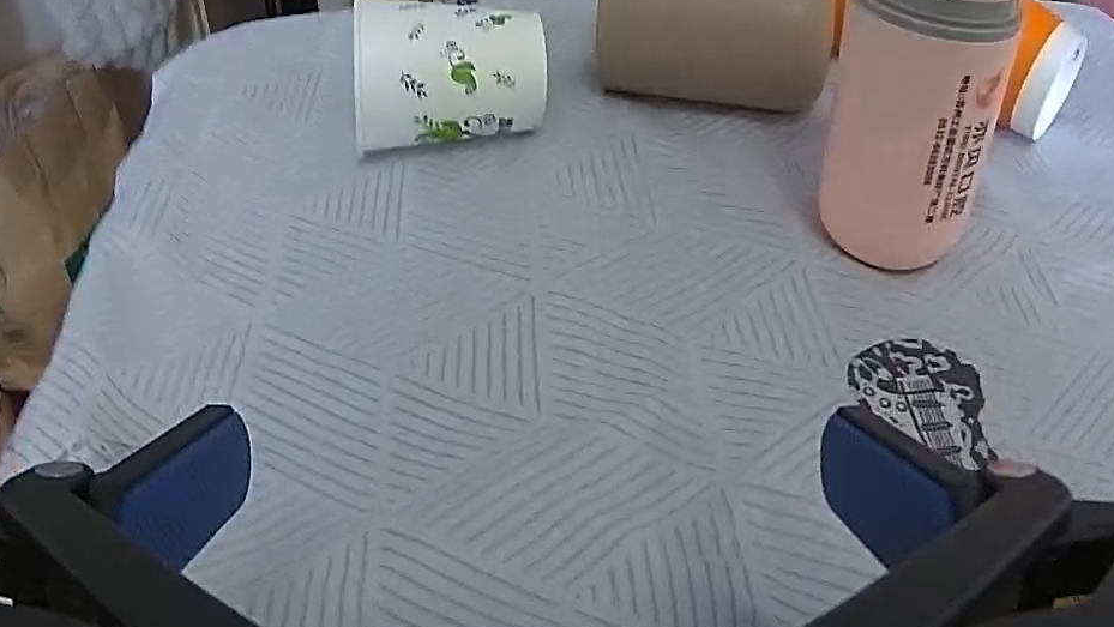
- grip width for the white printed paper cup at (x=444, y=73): 8.0 cm.
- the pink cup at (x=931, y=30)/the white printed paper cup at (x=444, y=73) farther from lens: The white printed paper cup.
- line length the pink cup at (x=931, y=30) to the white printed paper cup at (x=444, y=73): 19.3 cm.
